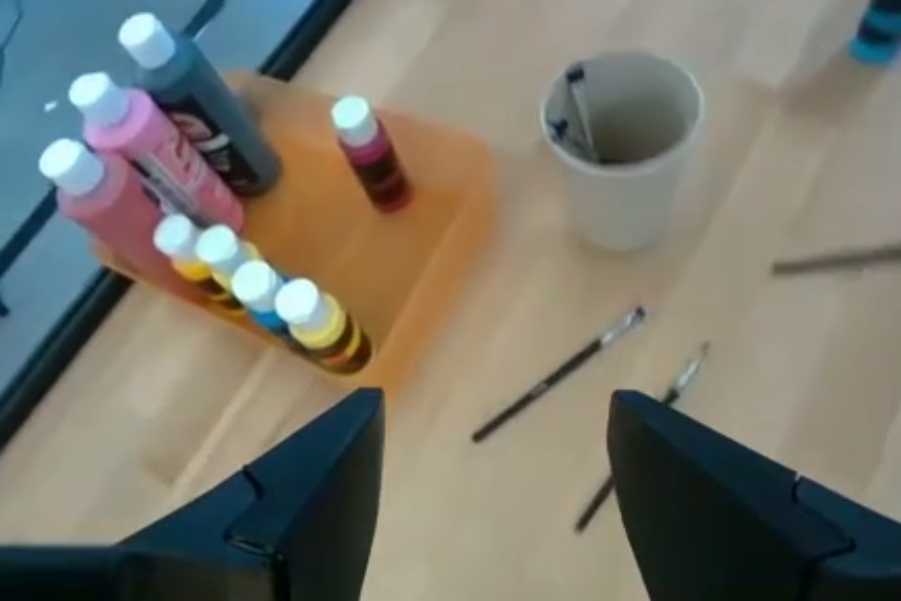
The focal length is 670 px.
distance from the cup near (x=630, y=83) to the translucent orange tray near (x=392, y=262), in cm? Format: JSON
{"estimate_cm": 20.8}
